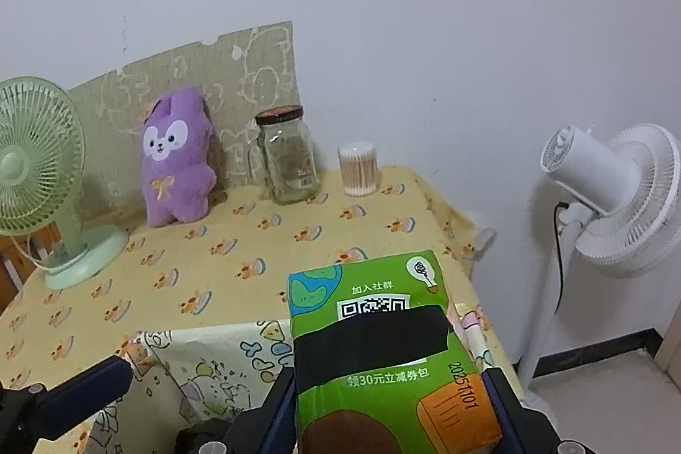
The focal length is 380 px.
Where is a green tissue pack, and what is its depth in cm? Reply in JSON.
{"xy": [388, 364], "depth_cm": 10.3}
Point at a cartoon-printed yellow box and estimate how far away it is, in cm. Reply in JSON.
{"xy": [208, 351], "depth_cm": 19.2}
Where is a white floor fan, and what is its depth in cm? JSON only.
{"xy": [624, 196], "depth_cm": 52.8}
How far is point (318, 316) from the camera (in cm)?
11.2
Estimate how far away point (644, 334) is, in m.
1.11
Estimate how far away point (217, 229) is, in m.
0.51
